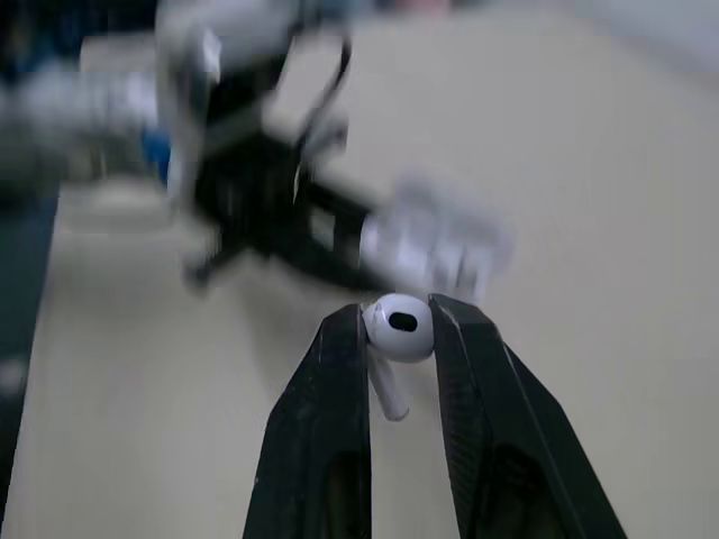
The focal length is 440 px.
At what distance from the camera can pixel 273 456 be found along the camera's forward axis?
2.41 inches

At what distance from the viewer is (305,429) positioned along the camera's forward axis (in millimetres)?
63

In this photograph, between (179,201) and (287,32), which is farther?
(179,201)

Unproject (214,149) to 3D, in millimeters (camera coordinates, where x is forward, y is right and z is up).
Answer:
(191, -64, 53)

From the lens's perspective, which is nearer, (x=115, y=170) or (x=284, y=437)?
(x=284, y=437)

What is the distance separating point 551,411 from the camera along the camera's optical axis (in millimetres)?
64

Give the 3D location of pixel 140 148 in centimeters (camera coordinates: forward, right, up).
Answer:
(22.8, -11.5, 6.4)

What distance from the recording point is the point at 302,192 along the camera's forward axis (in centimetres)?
21.2

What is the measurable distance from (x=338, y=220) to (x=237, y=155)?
0.178ft

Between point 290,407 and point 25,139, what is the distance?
0.877 ft

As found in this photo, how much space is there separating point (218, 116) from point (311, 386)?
0.14 meters

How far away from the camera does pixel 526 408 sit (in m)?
0.06

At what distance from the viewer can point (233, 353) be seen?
0.930 ft

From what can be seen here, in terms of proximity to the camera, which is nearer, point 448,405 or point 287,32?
point 448,405

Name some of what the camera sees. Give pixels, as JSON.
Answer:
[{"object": "case", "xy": [438, 240]}]

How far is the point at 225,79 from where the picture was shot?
157 mm

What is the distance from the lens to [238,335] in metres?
0.29
